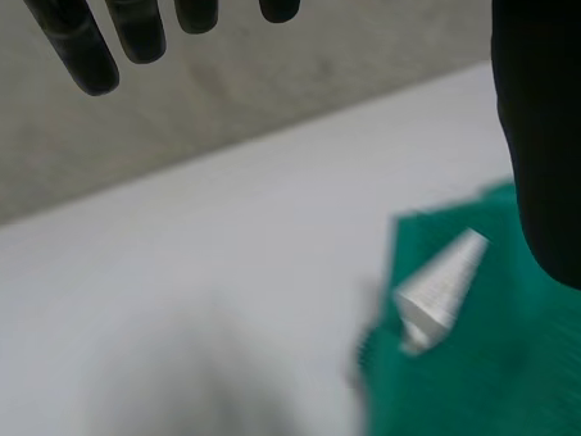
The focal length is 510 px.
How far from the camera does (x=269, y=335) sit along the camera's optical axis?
37.6 cm

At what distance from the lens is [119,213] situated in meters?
0.598

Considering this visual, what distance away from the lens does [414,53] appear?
0.816 metres

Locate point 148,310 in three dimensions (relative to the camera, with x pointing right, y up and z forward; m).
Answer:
(-0.118, -0.077, 0.421)

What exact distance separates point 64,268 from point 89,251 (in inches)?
1.26

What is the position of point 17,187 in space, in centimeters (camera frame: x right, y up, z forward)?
(-34.3, 3.8, 63.0)

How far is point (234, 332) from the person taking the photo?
0.382m

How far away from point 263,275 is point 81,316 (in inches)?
6.23

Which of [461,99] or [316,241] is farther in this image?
[461,99]

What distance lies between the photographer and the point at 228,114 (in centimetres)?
71.6

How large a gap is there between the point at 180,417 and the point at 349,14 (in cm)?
62.2

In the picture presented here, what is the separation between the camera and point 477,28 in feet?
2.800

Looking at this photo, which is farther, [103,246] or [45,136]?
[45,136]

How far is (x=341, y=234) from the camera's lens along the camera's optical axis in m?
0.474

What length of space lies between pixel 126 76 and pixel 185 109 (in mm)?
88

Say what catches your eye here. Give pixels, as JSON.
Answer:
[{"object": "label", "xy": [437, 286]}]

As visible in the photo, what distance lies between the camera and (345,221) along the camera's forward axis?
1.616 ft

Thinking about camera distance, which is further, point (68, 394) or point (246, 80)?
point (246, 80)
